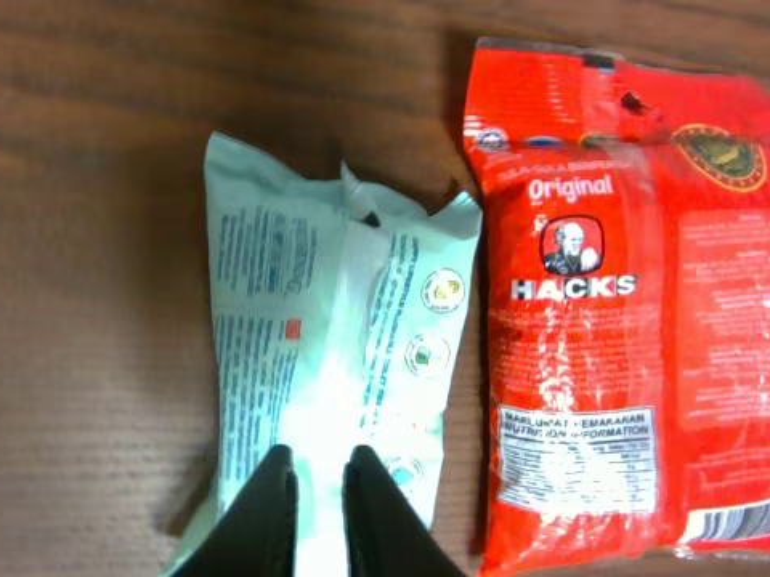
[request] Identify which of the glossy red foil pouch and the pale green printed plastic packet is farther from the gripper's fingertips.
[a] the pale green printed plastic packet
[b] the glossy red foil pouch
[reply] b
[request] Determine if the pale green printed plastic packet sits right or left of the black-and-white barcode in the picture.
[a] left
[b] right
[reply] a
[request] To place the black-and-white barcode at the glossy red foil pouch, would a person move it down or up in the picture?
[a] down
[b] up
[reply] b
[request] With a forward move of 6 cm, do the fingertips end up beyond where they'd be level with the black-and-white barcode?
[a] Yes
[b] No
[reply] a
